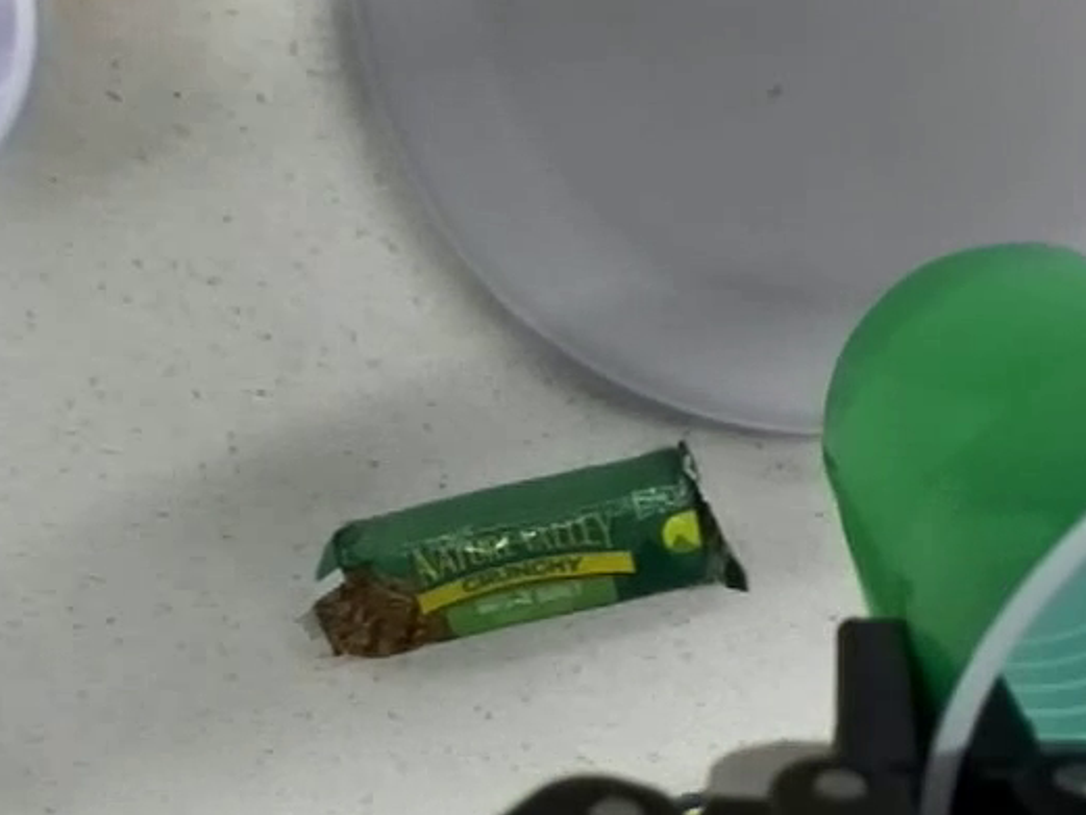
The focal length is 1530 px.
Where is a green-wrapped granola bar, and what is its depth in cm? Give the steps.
Location: (532, 555)
Opposite edges: (333, 588), (715, 515)
Apparent span = sqrt((715 - 333)**2 + (588 - 515)**2) = 389 px
Physical span ~ 11.7 cm
Depth = focal length * physical span / apparent span = 1530 * 11.7 / 389 = 46.0 cm
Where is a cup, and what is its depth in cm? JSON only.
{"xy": [1045, 386], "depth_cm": 15.8}
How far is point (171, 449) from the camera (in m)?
0.450
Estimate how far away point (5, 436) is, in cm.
44.5
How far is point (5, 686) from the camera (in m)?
0.493
